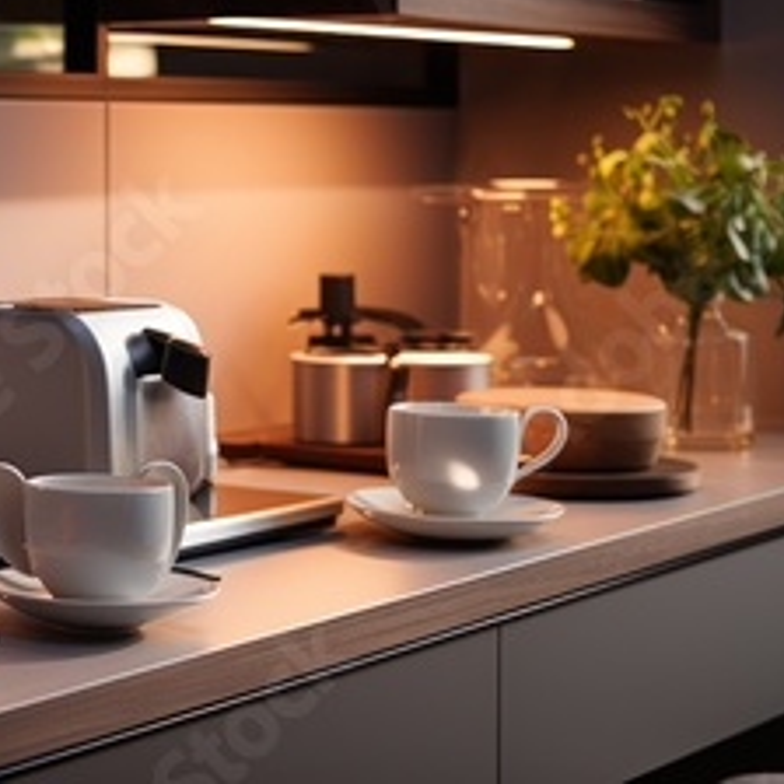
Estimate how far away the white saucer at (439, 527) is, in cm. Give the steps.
Opposite edges: (346, 501), (561, 516)
Real size ≈ 19.8 cm
Size in pixels = √((561 - 346)² + (516 - 501)²) = 216 px
Focal length ≈ 2600 px
Depth = focal length × real size / size in pixels = 2600 × 19.8 / 216 = 238.3 cm
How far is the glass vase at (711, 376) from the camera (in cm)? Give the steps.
Opposite edges: (715, 301), (733, 450)
Real size ≈ 17.6 cm
Size in pixels = √((733 - 715)² + (450 - 301)²) = 150 px
Depth = focal length × real size / size in pixels = 2600 × 17.6 / 150 = 305.1 cm
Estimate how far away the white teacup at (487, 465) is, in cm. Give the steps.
Opposite edges: (384, 436), (565, 446)
Real size ≈ 16.7 cm
Size in pixels = √((565 - 384)² + (446 - 436)²) = 181 px
Depth = focal length × real size / size in pixels = 2600 × 16.7 / 181 = 239.9 cm
